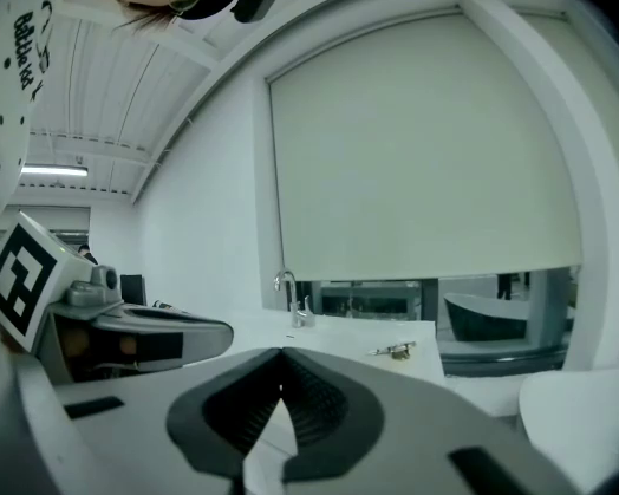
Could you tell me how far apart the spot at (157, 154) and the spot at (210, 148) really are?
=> Estimated: 1.38 metres.
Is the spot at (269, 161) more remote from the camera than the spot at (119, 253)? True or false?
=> false
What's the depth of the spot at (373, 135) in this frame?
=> I'd say 0.78 metres.
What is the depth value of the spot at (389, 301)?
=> The spot at (389, 301) sits about 1.26 metres away.
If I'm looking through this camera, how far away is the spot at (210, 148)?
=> It's 1.18 metres away.
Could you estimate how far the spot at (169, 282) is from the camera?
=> Depth: 1.57 metres.
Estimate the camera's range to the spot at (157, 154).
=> It's 1.70 metres away.
